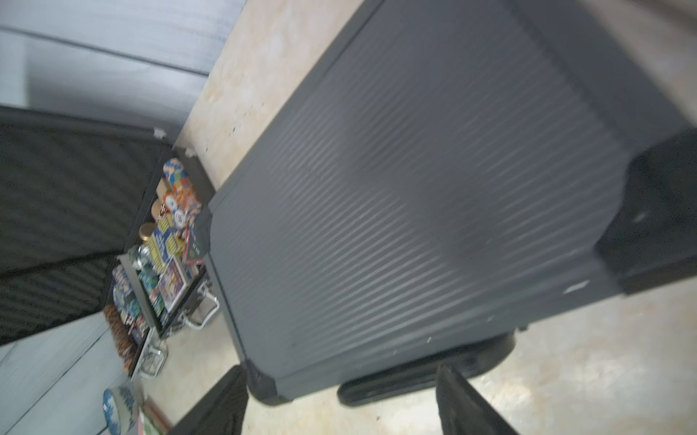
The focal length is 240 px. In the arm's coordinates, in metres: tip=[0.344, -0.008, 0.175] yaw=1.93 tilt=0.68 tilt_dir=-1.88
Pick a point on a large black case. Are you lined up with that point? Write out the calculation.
Large black case: at (414, 189)
Going straight down, the gripper lands at: (407, 303)
Gap right in the picture ≈ 0.003 m
Gap up in the picture ≈ 0.068 m
Picture right, in the arm's axes = (cos(yaw), sin(yaw)) = (cos(1.93), sin(1.93)) = (-0.352, 0.936)
Picture up, in the arm's axes = (-sin(yaw), cos(yaw)) = (-0.936, -0.352)
Move = gap right × picture right + gap up × picture up = 0.003 × (-0.352, 0.936) + 0.068 × (-0.936, -0.352) = (-0.065, -0.021) m
Target = tip + move = (0.344, -0.008) + (-0.065, -0.021) = (0.279, -0.029) m
Distance to move = √((-0.065)² + (-0.021)²) = 0.068 m
Lined up (within 0.02 m)? 0.068 ≥ 0.02, so no
